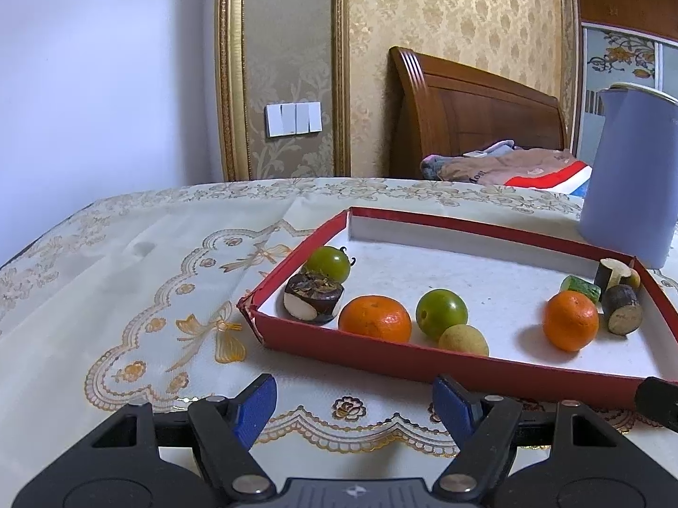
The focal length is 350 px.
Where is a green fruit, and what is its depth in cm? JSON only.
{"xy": [329, 263], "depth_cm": 27.0}
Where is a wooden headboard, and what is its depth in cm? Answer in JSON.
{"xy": [477, 119], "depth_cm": 132.0}
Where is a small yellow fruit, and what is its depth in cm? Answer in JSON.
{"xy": [462, 340], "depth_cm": 19.4}
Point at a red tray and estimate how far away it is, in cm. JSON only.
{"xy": [453, 364], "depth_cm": 18.0}
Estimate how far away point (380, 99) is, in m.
1.085
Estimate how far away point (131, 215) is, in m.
0.475
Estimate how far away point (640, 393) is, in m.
0.123
